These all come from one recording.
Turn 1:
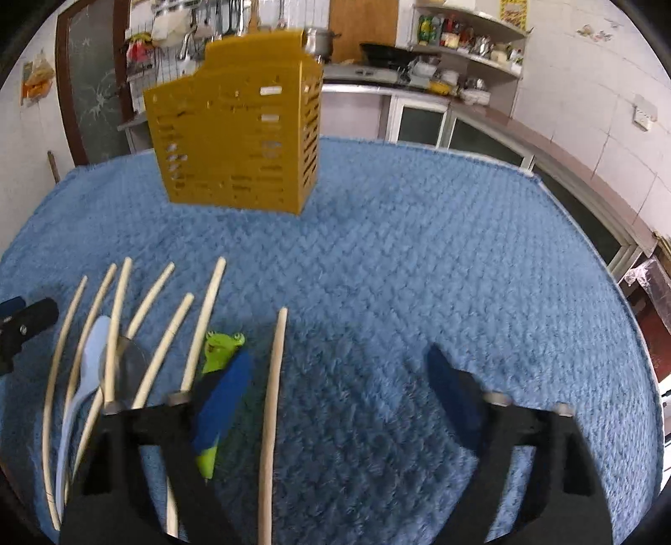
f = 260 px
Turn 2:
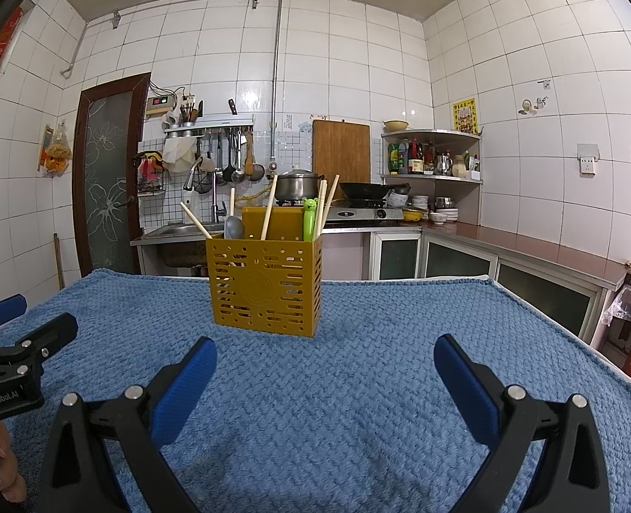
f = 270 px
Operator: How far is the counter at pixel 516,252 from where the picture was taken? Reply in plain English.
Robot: Roughly 0.814 metres.
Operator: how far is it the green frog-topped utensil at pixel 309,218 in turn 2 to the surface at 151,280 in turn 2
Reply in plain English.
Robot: 0.422 metres
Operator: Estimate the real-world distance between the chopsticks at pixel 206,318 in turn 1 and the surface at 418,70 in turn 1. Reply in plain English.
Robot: My estimate is 1.720 metres.
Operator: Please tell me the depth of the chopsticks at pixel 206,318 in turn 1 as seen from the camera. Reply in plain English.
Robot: The camera is 0.142 metres from the chopsticks at pixel 206,318 in turn 1.
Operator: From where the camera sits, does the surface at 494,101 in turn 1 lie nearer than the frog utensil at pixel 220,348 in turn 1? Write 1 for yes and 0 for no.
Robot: 0
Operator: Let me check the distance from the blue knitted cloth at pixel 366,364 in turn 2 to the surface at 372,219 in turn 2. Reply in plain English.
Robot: Estimated: 1.208 metres.
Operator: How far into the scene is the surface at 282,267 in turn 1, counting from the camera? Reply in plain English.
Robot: 0.179 metres.
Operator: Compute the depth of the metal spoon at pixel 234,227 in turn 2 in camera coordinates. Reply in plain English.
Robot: The depth is 0.384 metres.
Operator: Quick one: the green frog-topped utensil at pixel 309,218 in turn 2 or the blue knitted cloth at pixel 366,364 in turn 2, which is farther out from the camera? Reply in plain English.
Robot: the green frog-topped utensil
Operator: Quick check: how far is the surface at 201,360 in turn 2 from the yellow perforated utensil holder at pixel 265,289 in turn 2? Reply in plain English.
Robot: Somewhere around 0.260 metres.
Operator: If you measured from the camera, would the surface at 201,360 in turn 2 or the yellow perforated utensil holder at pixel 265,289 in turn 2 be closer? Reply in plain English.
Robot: Looks like the surface at 201,360 in turn 2.
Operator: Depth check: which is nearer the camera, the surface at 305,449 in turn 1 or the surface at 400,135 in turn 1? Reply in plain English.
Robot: I'd say the surface at 305,449 in turn 1.
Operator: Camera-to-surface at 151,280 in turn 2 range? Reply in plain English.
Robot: Looks like 0.536 metres.
